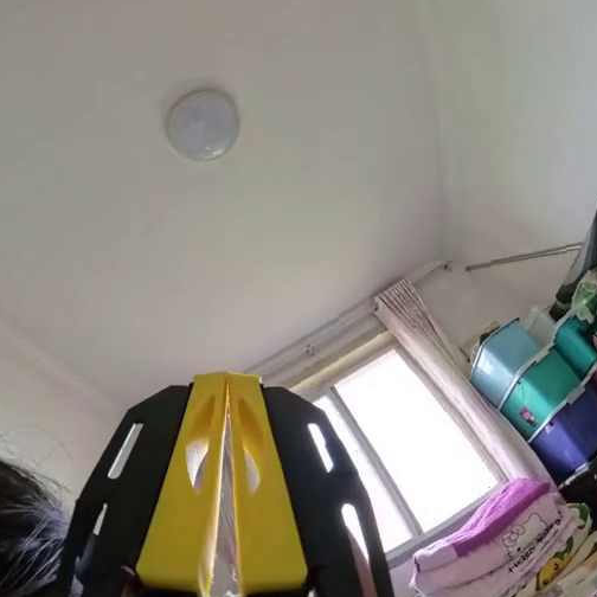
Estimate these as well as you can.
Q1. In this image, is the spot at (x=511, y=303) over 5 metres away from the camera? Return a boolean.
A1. false

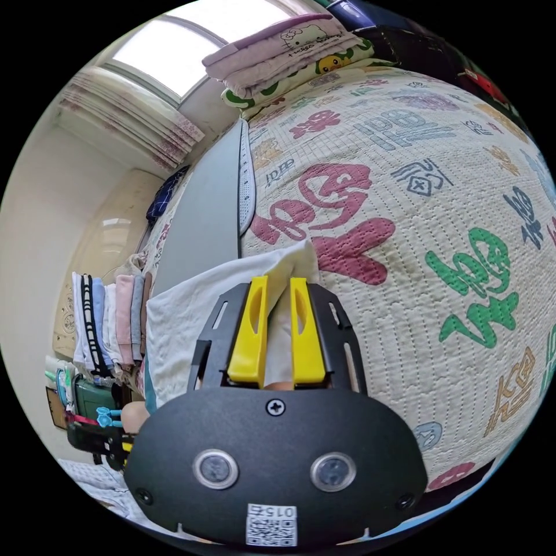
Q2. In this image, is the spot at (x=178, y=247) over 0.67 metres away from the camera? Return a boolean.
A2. false

